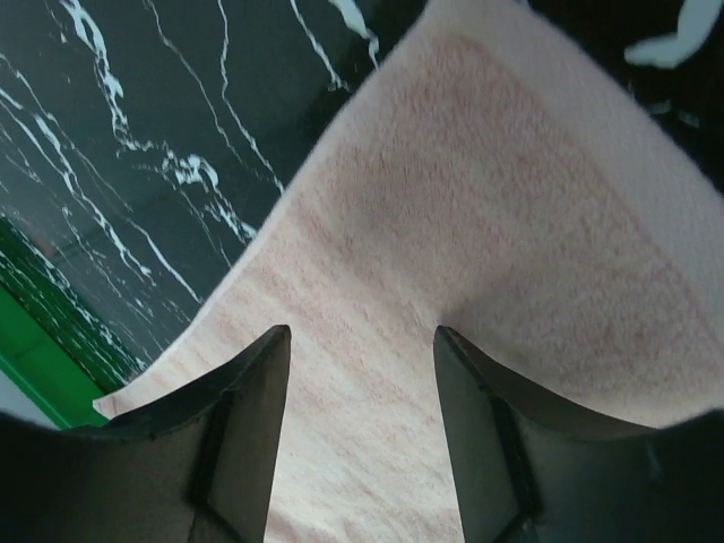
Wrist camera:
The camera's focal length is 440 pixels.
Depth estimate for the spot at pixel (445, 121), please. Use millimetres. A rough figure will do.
109 mm
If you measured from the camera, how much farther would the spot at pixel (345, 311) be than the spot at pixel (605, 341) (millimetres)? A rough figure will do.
59 mm
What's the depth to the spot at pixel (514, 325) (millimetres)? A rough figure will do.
130 mm
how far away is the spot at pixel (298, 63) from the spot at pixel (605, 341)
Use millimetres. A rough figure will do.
114 mm
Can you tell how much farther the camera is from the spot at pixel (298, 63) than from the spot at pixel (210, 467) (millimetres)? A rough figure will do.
55 mm
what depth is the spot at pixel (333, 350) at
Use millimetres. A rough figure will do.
197 mm
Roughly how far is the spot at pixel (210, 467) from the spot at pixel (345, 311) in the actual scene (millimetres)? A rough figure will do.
105 mm
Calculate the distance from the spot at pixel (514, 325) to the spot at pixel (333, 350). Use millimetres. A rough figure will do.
91 mm
